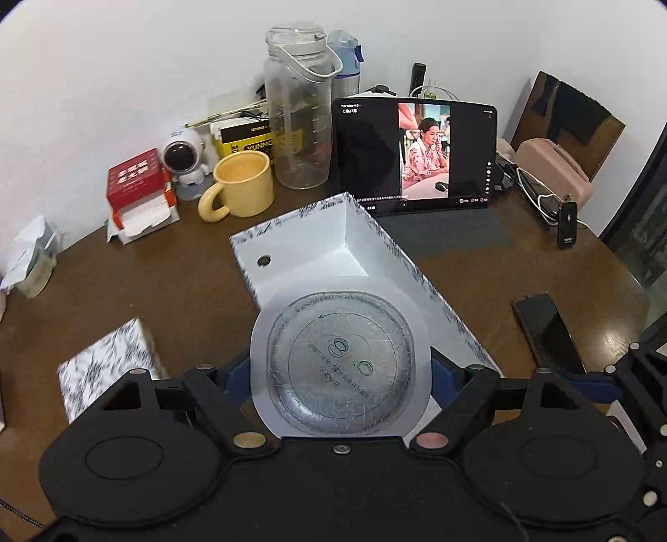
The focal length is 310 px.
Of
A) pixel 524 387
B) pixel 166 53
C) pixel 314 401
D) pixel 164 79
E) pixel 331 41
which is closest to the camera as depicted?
pixel 524 387

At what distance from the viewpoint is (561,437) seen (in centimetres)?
5.0

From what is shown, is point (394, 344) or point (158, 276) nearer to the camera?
point (394, 344)

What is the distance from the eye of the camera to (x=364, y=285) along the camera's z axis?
5.26 inches

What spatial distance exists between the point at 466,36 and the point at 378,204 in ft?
2.099

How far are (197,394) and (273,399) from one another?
0.046 meters

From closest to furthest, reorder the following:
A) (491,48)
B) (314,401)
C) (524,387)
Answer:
(524,387), (314,401), (491,48)

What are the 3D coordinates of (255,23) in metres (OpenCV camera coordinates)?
(-0.151, -0.441, 0.400)

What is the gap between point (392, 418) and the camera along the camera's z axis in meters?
0.116

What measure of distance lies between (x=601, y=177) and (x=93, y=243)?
1.699m

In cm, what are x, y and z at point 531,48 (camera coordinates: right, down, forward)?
(69.9, -83.5, 75.4)

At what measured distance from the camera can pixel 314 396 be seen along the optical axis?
0.388 ft

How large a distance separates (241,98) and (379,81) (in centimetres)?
33.4

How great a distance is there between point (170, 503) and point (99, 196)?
0.632 m

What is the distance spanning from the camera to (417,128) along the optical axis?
432 mm

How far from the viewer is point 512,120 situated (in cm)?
101.0

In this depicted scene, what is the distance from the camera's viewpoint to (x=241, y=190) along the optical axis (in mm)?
445

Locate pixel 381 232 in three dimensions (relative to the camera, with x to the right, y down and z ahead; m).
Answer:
(0.044, -0.046, 0.340)

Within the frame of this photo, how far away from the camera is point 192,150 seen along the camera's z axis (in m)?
0.455

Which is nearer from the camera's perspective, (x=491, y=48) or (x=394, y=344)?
(x=394, y=344)

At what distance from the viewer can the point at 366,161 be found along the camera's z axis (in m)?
0.445

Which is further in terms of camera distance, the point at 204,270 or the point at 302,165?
the point at 302,165

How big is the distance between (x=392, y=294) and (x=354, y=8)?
634 millimetres
